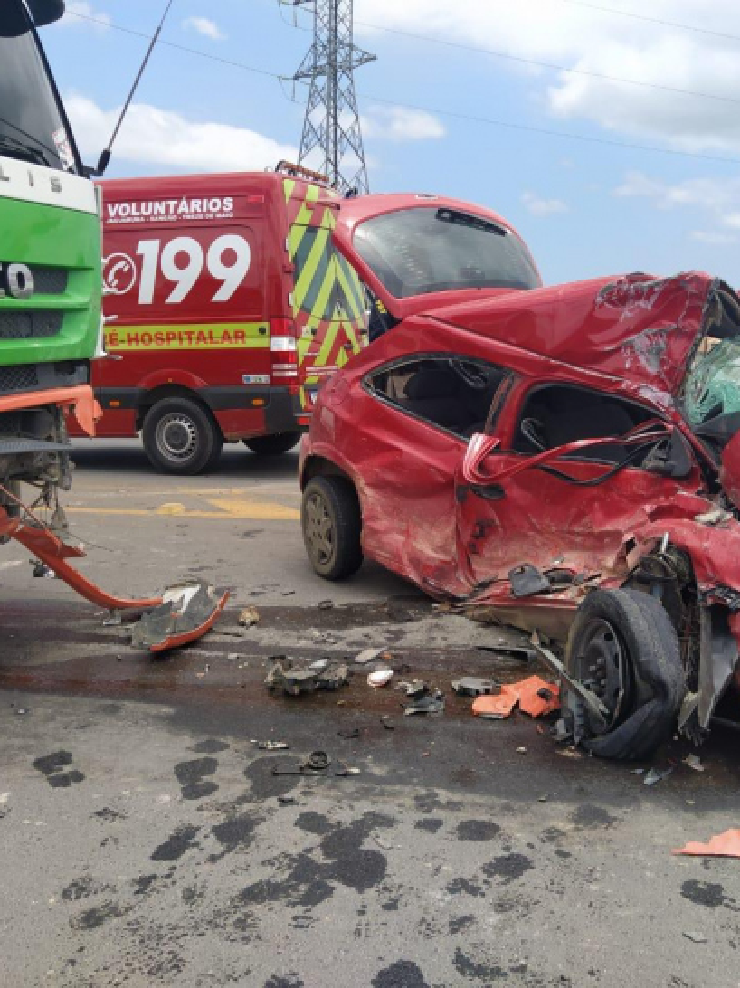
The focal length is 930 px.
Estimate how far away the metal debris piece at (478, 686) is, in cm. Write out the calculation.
Edges: (451, 685), (499, 688)
Real span ≈ 19.8 cm
Span in pixels = √((499 − 451)² + (688 − 685)²) = 48 px
Depth = focal length × real span / span in pixels = 930 × 19.8 / 48 = 383.6 cm
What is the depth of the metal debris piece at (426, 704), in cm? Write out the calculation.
Edges: (405, 705), (444, 703)
Real span ≈ 15.7 cm
Span in pixels = √((444 − 405)² + (705 − 703)²) = 39 px
Depth = focal length × real span / span in pixels = 930 × 15.7 / 39 = 374.4 cm
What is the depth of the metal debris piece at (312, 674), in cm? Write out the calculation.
Edges: (265, 676), (349, 679)
Real span ≈ 34.9 cm
Span in pixels = √((349 − 265)² + (679 − 676)²) = 84 px
Depth = focal length × real span / span in pixels = 930 × 34.9 / 84 = 386.4 cm
